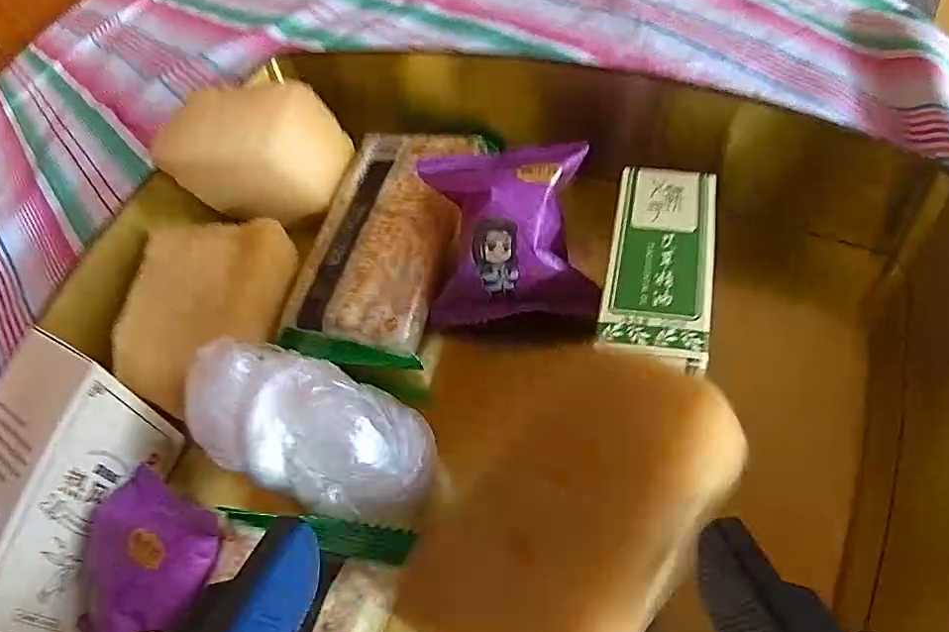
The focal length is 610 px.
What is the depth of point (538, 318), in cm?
19.8
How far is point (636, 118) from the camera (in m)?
0.193
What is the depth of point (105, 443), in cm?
15.0
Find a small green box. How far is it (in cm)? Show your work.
Pixel: (658, 267)
Endpoints: (608, 265), (713, 273)
Span in the image = sqrt((713 - 608)^2 + (273 - 265)^2) = 105 px
Physical span ≈ 3.0 cm
Depth = focal length * physical span / span in the image = 610 * 3.0 / 105 = 17.4 cm
